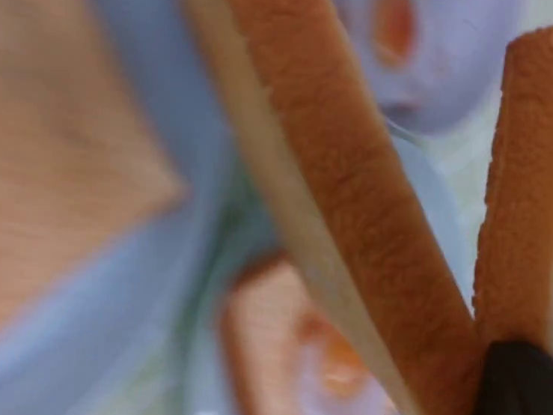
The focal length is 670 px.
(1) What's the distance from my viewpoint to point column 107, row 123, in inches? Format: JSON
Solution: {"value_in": 7.4}
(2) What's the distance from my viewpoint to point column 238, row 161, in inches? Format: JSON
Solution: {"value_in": 10.1}
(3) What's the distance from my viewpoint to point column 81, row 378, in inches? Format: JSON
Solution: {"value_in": 8.4}
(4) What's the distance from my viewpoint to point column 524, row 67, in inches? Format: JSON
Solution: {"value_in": 4.3}
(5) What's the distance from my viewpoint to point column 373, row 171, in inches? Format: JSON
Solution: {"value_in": 4.2}
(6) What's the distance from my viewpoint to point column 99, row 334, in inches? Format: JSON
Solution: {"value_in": 8.5}
